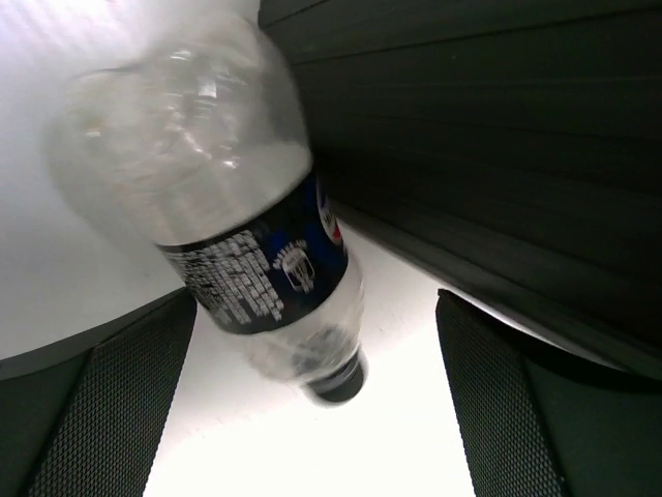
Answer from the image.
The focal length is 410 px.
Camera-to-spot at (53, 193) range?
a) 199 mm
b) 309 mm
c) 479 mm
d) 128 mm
d
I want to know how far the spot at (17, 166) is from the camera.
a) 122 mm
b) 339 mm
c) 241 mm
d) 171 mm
a
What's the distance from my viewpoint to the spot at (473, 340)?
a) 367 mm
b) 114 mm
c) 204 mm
b
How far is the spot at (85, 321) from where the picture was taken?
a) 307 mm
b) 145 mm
b
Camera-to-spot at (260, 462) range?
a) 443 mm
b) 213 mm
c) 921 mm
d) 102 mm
b
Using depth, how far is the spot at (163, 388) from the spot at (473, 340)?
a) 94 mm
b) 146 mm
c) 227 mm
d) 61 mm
a
